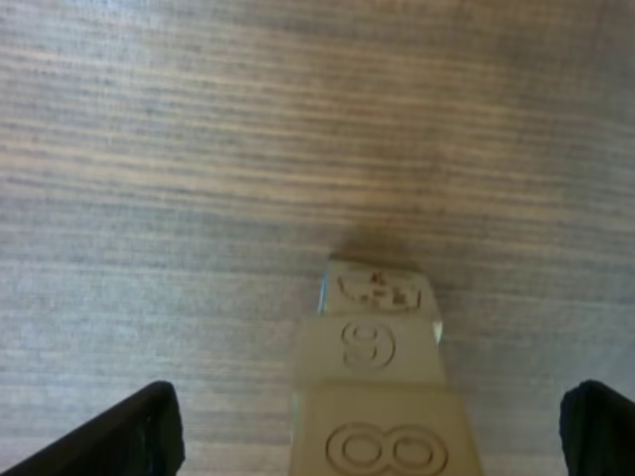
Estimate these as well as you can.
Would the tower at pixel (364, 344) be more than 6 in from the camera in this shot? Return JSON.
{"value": false}
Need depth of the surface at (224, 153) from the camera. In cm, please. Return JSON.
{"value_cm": 14.1}
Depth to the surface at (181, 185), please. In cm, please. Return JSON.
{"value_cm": 14.5}
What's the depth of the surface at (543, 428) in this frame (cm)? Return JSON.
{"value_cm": 17.0}
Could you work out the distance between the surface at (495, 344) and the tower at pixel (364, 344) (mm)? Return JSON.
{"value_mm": 70}
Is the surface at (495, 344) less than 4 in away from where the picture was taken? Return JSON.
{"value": false}
